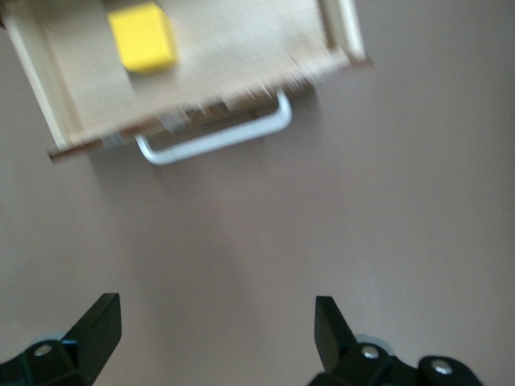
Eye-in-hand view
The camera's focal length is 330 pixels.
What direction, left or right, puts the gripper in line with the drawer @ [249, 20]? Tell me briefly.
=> Right, no doubt.
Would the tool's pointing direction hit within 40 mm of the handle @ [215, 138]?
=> No
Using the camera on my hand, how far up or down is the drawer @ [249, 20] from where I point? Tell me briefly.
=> Shift 214 mm up to line up.
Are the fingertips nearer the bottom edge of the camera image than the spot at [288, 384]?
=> No.
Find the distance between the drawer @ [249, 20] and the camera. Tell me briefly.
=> Roughly 362 mm from the viewpoint.
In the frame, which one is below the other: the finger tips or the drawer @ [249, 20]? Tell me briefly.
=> In the frame, the finger tips are below the drawer @ [249, 20].
